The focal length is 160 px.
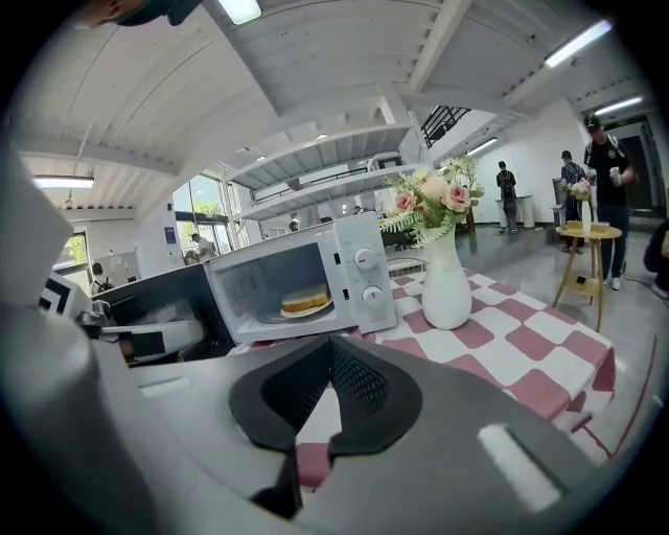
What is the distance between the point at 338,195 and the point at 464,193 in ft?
5.407

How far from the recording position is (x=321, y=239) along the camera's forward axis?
31.3cm

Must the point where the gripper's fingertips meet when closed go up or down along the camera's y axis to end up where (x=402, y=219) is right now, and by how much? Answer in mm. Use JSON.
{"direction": "up", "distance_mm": 116}

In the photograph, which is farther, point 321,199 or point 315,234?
point 321,199

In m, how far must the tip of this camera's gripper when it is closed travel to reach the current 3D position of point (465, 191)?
0.241

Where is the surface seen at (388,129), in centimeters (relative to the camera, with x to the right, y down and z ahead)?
(48.8, -118.3, 115.2)

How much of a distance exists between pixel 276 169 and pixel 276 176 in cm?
15.4

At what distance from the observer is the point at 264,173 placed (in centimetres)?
151.4

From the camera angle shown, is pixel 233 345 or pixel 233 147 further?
pixel 233 147

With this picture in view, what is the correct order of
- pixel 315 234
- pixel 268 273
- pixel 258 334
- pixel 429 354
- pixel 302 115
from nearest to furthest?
1. pixel 429 354
2. pixel 315 234
3. pixel 258 334
4. pixel 268 273
5. pixel 302 115

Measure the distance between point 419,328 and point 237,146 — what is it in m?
2.750

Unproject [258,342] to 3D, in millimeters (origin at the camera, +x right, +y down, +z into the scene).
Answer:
(-208, 228, 382)

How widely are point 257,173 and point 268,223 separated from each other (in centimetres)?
74.7

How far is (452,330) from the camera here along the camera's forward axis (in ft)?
0.826

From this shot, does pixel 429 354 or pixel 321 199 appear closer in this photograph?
pixel 429 354

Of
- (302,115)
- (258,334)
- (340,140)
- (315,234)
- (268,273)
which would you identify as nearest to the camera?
(315,234)

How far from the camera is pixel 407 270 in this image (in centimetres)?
112.4

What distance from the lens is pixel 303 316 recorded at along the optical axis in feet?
1.145

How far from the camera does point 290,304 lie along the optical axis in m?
0.384

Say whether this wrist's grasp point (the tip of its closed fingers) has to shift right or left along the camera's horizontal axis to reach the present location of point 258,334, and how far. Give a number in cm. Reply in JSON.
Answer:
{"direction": "left", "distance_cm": 18.5}

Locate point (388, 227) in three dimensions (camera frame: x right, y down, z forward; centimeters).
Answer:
(8.7, -5.2, 24.5)

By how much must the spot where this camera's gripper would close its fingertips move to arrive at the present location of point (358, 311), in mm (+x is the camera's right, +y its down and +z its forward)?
(54, 52, 199)

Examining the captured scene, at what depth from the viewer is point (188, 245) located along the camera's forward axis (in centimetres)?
337.1

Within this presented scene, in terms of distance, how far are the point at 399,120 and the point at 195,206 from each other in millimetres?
5297

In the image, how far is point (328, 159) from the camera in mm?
1583

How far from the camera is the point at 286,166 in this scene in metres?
1.500

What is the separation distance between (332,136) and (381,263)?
142.3 cm
